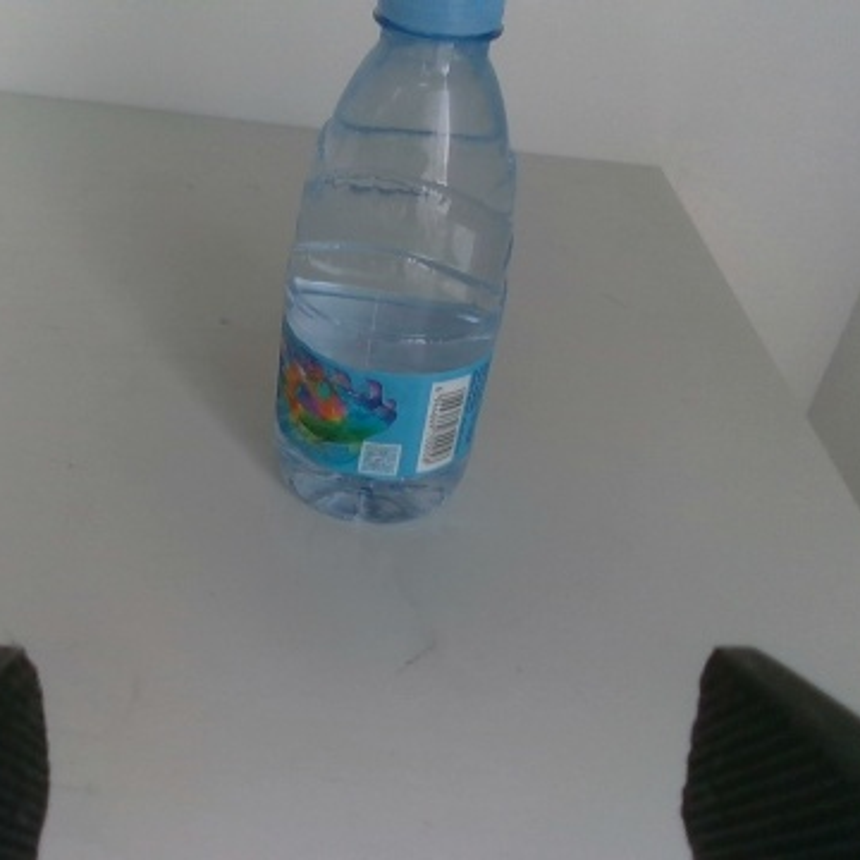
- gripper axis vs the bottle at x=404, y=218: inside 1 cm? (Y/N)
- N
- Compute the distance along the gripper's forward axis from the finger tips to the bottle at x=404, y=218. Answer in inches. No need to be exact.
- 7 in
